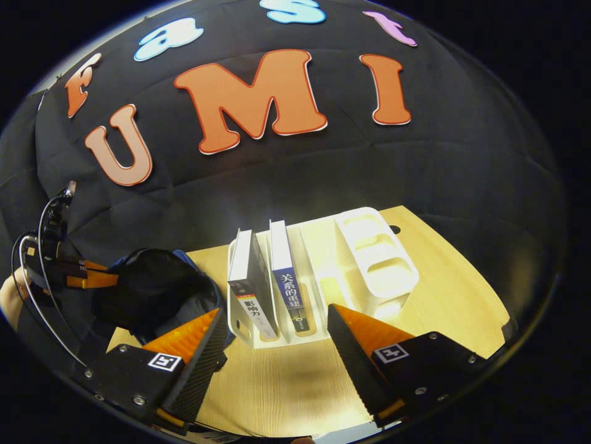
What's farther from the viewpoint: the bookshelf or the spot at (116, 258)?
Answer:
spot at (116, 258)
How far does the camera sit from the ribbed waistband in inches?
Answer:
Not found
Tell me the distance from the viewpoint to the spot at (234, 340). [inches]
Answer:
14.9
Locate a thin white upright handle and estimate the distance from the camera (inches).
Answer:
Can't see any thin white upright handle
